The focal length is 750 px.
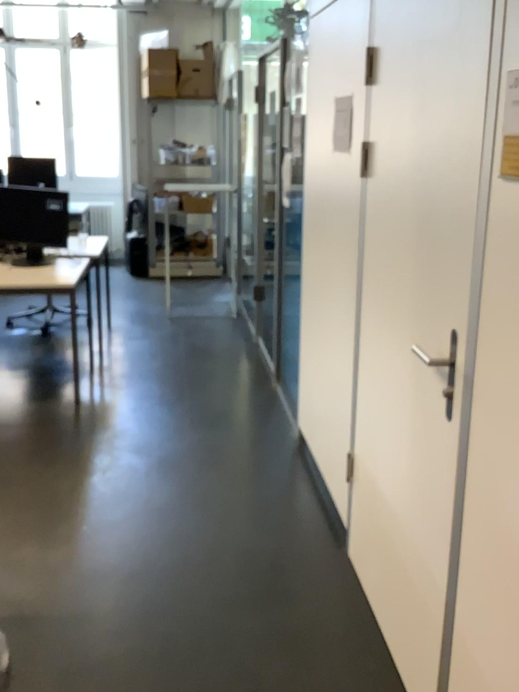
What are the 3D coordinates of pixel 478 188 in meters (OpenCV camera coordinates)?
(0.48, -0.35, 1.64)

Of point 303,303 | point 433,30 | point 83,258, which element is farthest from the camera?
point 83,258

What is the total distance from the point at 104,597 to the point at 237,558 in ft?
1.69

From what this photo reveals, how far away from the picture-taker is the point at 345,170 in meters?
3.07

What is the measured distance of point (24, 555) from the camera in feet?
9.51

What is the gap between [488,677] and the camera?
1685 millimetres

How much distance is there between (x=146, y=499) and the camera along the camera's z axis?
3319 mm

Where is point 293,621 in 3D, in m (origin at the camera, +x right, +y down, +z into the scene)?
(0.11, 0.90, 2.54)

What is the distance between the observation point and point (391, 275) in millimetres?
2325

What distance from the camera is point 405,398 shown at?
221 cm

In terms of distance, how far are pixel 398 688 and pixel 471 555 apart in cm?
75

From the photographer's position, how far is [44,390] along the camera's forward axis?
4.54 m

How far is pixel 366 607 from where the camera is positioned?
2.60 meters

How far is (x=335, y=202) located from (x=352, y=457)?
111 centimetres

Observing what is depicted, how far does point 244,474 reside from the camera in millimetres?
3581

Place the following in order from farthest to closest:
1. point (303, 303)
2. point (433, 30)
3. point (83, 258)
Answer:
1. point (83, 258)
2. point (303, 303)
3. point (433, 30)

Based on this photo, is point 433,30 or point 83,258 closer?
point 433,30

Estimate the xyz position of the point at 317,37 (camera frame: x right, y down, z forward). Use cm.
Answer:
(25, -134, 322)

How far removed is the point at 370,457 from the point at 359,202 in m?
0.87

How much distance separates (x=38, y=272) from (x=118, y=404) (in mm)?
930

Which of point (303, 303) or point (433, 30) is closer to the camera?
point (433, 30)

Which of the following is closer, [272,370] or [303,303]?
[303,303]

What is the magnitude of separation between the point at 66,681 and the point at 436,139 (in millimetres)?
1853
